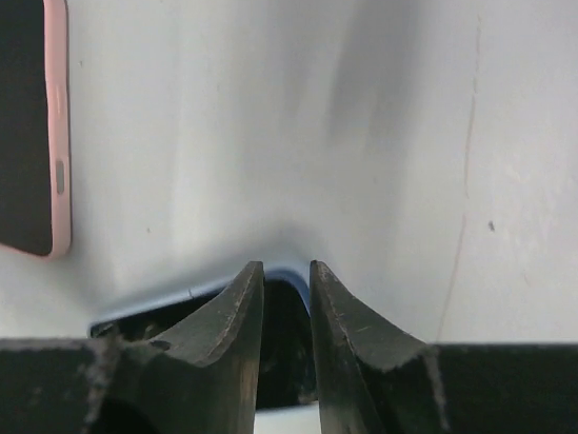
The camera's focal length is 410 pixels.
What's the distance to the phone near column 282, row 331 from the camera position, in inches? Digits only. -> 7.9
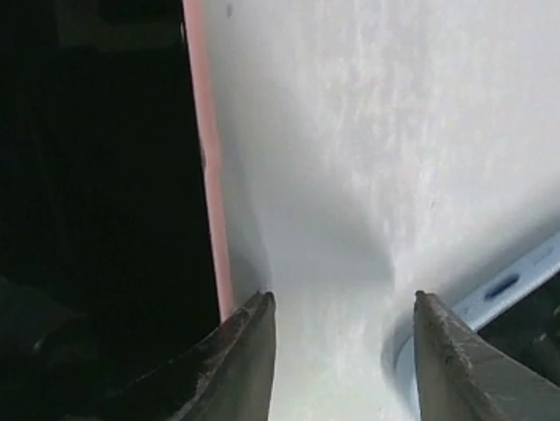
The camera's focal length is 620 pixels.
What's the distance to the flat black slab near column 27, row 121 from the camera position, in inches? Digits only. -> 4.7
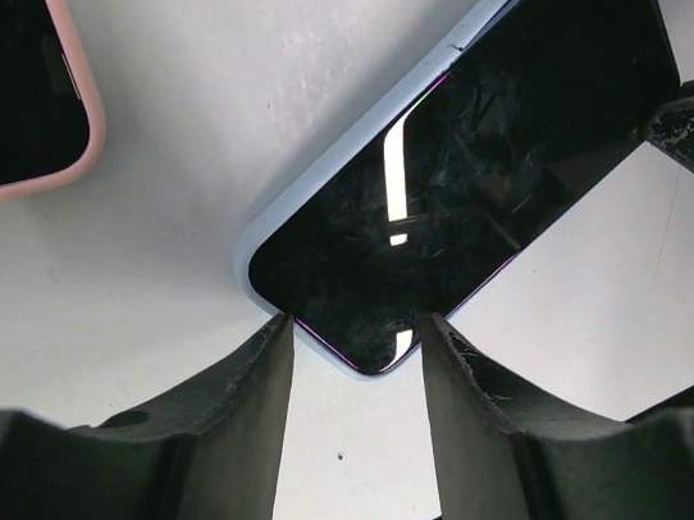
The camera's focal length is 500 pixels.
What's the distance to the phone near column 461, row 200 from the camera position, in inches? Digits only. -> 6.2
